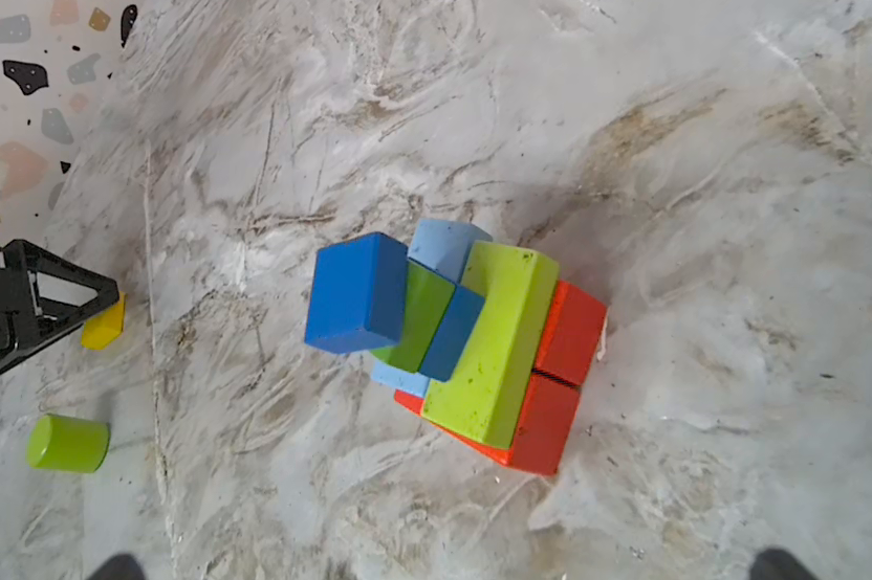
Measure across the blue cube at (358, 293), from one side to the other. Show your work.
True span ~ 3.1 cm
Opposite edges: (312, 287), (405, 299)
Apparent span = sqrt((405 - 312)**2 + (299 - 287)**2) = 94 px
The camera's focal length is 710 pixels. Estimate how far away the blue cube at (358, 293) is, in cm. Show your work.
Depth = focal length * true span / apparent span = 710 * 3.1 / 94 = 23.4 cm
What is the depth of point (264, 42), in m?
0.518
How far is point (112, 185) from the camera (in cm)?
60.9
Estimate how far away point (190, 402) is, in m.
0.412
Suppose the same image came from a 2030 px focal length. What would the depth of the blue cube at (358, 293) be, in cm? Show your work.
Depth = focal length * true span / apparent span = 2030 * 3.1 / 94 = 66.9 cm
